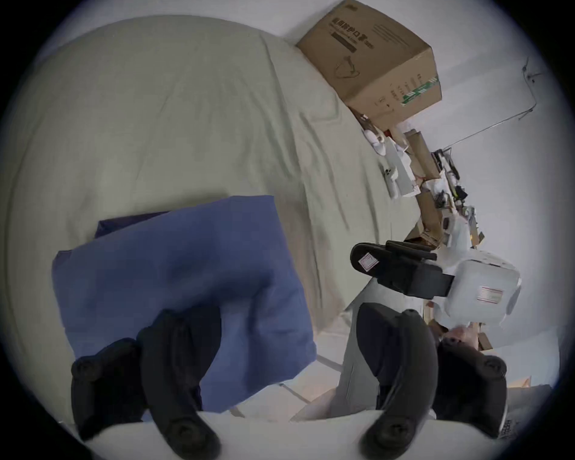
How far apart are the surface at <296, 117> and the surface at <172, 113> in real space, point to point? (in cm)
approx 24.2 centimeters
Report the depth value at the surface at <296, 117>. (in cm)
Estimated at 31.2 centimeters.
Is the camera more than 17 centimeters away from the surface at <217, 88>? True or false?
true
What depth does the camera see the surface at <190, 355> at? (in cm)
About 5.7 centimeters.
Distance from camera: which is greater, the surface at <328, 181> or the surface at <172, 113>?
The surface at <328, 181> is deeper.
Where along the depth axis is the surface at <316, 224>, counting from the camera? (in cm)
That's 25.8 centimeters.
